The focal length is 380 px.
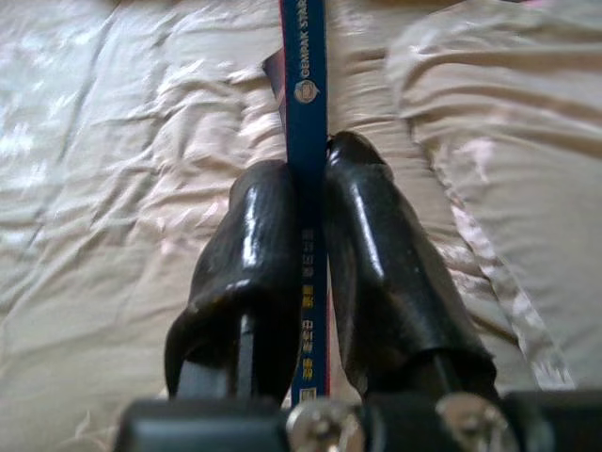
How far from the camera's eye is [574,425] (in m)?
0.05

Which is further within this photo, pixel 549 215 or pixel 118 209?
pixel 118 209

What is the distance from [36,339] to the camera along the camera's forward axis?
40.6 centimetres

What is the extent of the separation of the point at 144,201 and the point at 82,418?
0.880 feet

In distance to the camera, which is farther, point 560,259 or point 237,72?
point 237,72

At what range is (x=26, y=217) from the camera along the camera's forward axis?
0.51 meters

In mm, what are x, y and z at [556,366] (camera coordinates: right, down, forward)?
(206, 115, 294)

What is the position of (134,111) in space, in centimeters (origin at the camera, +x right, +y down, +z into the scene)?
(-28.1, -18.9, 63.7)

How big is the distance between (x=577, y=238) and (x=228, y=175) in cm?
40.7

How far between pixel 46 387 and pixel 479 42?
643mm

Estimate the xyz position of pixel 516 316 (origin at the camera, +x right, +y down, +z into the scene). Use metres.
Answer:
(0.199, 0.086, 0.336)

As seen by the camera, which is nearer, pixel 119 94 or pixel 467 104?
pixel 467 104

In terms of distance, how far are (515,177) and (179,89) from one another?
552mm

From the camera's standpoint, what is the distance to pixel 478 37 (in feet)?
1.61

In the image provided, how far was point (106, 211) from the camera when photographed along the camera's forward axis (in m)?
0.51

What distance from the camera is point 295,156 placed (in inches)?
3.35

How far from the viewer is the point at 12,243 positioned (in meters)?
0.49

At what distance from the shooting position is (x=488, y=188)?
1.250ft

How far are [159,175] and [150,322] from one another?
0.739 ft

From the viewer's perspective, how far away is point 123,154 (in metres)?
0.57

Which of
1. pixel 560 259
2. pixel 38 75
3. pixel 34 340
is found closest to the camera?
pixel 560 259

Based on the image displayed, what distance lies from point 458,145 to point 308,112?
1.305 feet

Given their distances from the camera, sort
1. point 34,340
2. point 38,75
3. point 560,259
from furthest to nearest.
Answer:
point 38,75 → point 34,340 → point 560,259
